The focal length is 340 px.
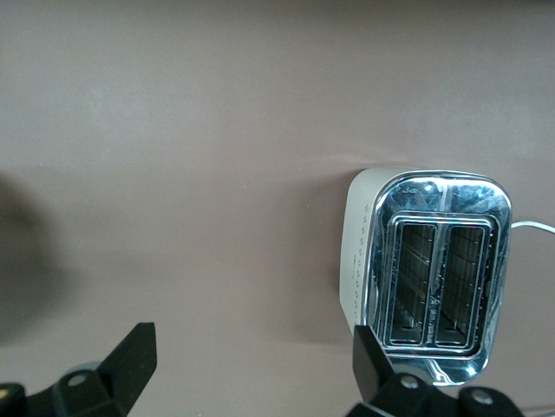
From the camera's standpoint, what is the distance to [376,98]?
51.5cm

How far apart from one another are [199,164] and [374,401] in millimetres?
480

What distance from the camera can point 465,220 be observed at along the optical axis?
1.168 feet

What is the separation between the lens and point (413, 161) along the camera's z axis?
1.738 feet

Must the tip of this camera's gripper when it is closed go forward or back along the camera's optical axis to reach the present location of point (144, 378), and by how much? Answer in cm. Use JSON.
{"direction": "back", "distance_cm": 2.5}

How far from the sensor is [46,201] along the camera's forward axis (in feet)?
1.78

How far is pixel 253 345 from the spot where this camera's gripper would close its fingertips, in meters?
0.45

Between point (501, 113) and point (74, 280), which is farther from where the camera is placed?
point (74, 280)

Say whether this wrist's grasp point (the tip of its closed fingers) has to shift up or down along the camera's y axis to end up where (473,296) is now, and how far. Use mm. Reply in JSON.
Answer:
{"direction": "down", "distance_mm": 38}

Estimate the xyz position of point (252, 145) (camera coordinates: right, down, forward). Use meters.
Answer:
(-0.042, -0.101, 0.527)

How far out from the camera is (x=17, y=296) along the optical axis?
0.57m

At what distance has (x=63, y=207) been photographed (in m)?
0.54

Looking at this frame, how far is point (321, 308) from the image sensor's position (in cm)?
56.8

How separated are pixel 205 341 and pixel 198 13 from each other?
0.53m

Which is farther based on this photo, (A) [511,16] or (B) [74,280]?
(B) [74,280]

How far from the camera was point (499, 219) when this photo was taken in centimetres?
35.6

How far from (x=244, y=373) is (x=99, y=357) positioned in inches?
10.15

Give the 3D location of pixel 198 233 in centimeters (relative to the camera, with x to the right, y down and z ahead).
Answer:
(-13.3, 3.8, 54.9)

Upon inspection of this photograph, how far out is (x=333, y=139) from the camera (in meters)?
0.53

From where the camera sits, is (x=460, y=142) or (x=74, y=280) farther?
(x=74, y=280)

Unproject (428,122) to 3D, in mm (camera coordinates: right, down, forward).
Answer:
(232, -137, 520)

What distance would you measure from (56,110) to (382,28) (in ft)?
1.70

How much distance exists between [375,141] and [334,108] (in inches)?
3.27

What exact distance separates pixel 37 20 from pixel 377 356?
648mm

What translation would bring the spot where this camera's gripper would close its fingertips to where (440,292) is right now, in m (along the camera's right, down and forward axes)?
(0.189, 0.031, 0.204)
